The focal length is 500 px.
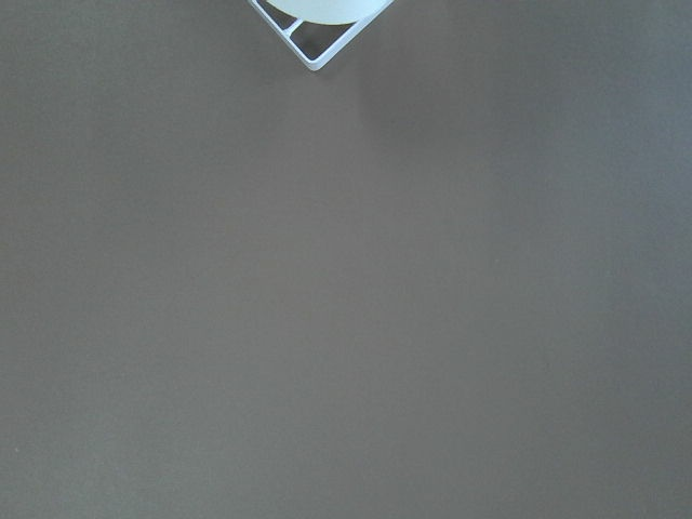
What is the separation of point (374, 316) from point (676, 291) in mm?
191

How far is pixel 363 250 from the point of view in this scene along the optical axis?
31.7 centimetres

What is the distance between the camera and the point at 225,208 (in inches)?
12.48

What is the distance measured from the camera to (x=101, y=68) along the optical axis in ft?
1.032

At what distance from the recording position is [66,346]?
0.323 metres

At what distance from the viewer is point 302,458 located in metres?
0.324

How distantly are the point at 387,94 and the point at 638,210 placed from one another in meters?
0.173

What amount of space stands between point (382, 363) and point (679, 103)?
9.71 inches

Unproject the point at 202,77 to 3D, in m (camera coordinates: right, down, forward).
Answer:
(-0.090, -0.116, 0.314)

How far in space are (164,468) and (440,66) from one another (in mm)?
310

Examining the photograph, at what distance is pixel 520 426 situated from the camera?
321 millimetres

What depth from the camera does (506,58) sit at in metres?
0.311

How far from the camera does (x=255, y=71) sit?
0.313 metres

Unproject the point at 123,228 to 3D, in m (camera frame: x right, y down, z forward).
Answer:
(-0.141, -0.021, 0.319)

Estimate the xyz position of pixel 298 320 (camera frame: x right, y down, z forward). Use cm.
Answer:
(-3.0, 3.7, 32.0)

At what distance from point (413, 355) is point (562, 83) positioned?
0.193 m

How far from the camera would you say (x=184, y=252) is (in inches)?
12.54
